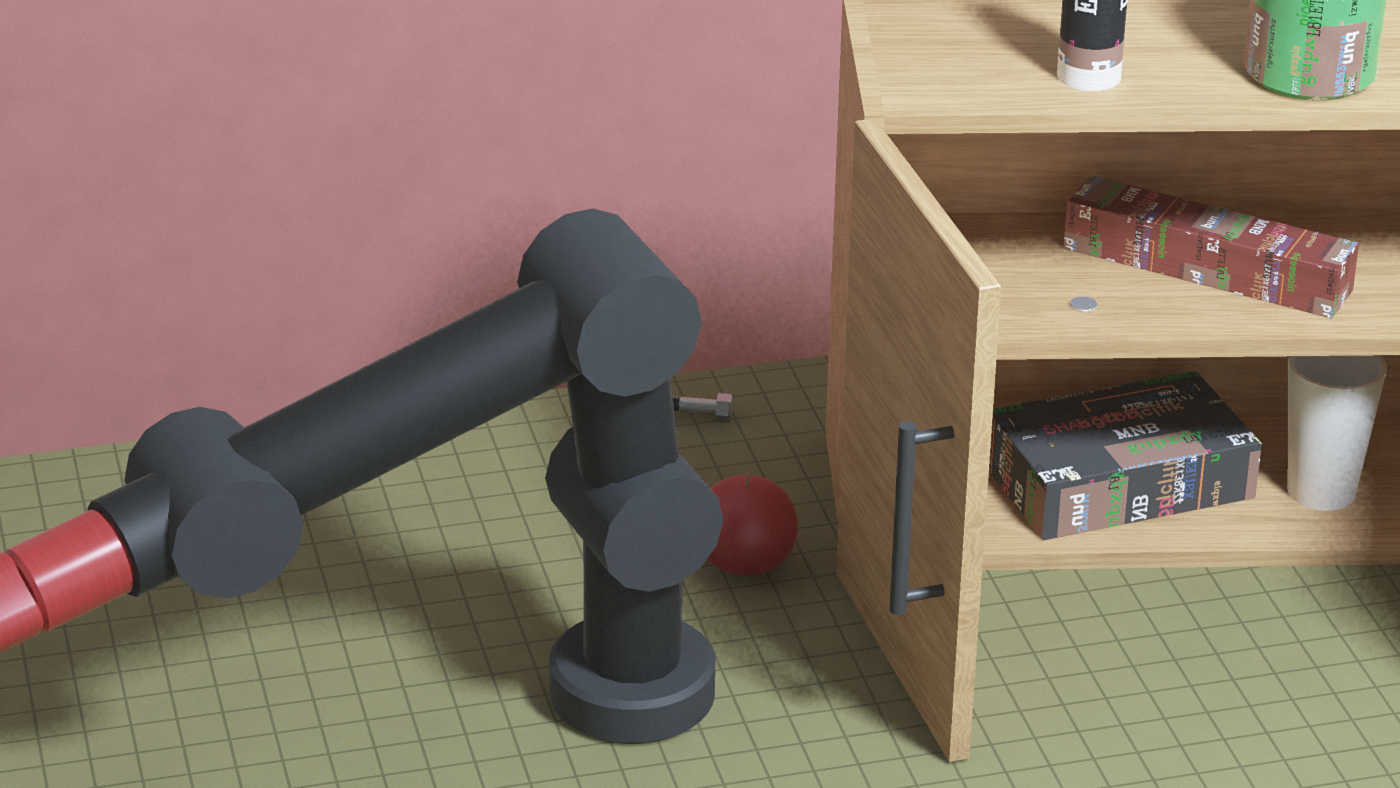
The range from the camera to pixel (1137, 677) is 2.50 m.
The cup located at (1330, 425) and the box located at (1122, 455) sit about 0.15 m from each other.
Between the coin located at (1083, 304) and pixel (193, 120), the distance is 0.83 m.
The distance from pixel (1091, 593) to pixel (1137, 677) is 0.10 m.
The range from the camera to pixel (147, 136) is 3.00 m.
